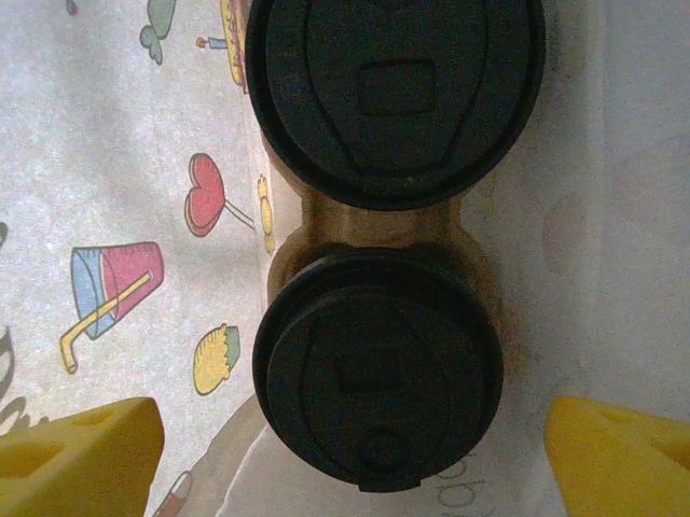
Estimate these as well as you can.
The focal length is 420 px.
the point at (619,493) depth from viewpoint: 7 centimetres
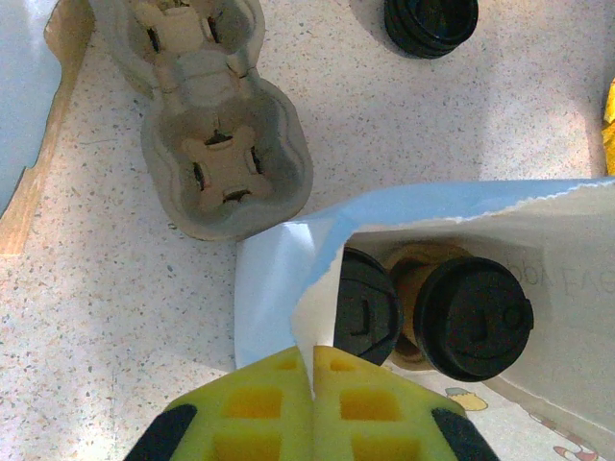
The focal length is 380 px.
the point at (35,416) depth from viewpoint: 27 centimetres
